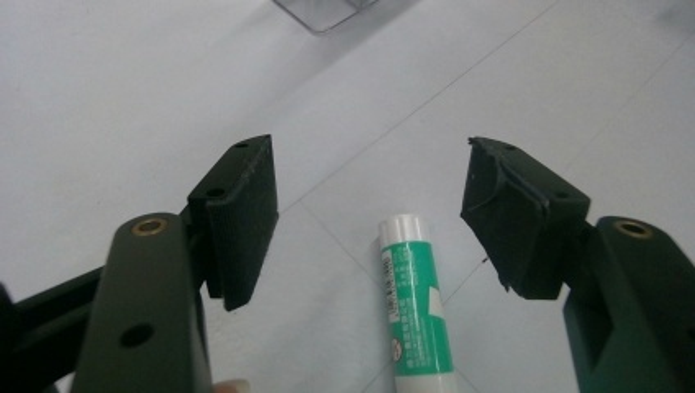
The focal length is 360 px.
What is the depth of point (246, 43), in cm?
24.6
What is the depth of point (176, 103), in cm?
22.0
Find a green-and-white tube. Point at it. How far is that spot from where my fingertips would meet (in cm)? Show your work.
Where the fingertips would meet: at (363, 181), depth ≈ 10.8 cm
Green-and-white tube: at (423, 367), depth ≈ 14.5 cm
Forward = object depth - fingertip depth = 14.5 - 10.8 = 3.7 cm
Right of the fingertips ≈ 2.6 cm
Down from the fingertips ≈ 7.5 cm
Straight-line distance = √(forward² + right² + down²) = √(3.7² + 2.6² + 7.5²) = 8.8 cm
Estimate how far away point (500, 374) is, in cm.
16.8
